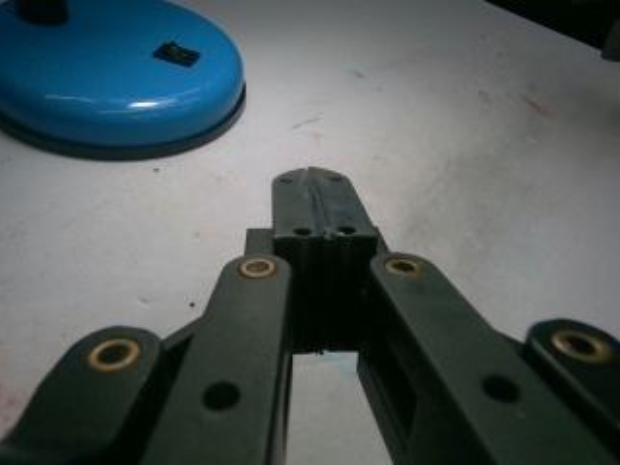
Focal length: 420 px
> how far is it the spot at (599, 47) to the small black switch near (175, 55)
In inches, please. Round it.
About 20 inches.
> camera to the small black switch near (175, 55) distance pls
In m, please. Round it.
Its depth is about 0.22 metres.
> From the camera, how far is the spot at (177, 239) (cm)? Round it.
Looks like 17 centimetres.
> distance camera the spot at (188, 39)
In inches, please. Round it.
Estimated at 9 inches.
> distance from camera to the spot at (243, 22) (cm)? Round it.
Looks like 33 centimetres.
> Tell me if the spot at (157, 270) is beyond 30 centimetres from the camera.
No.
